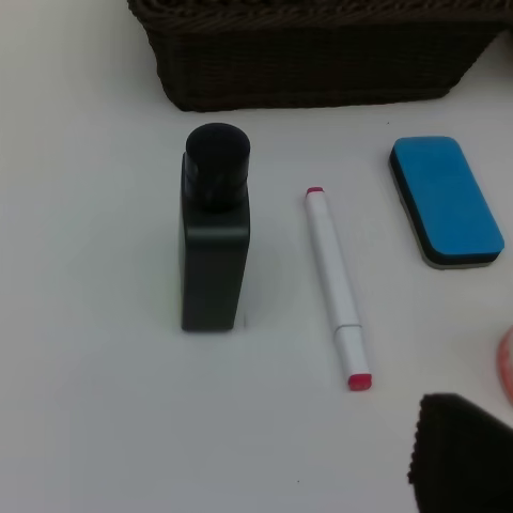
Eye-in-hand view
the white marker at (x=337, y=286) left or right of hand:
right
the blue eraser at (x=446, y=199) along-axis offset from the jaw tips:
34 centimeters
left or right from the fingertips to the dark green pump bottle at (x=214, y=241):
right
the blue eraser at (x=446, y=199) horizontal side vs hand:
right
